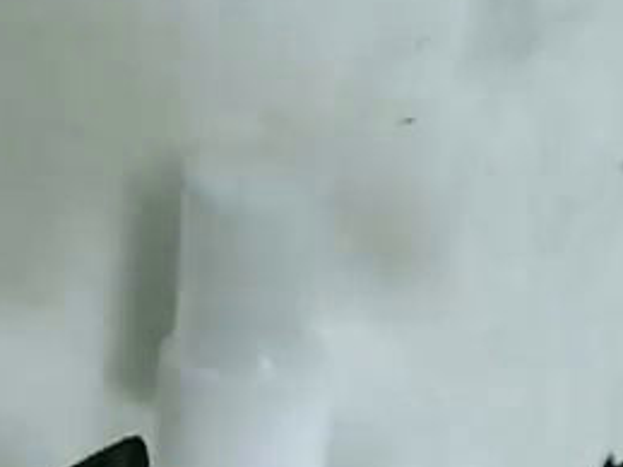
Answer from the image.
Please tell me the depth of pixel [75, 167] as seen from the camera. [centimetres] 14.4 centimeters.
From the camera's point of view, is pixel [63, 13] more than 6 centimeters away? Write 1 for yes and 0 for no. 1
Depth estimate for pixel [357, 451], please. [centimetres] 16.0 centimeters.
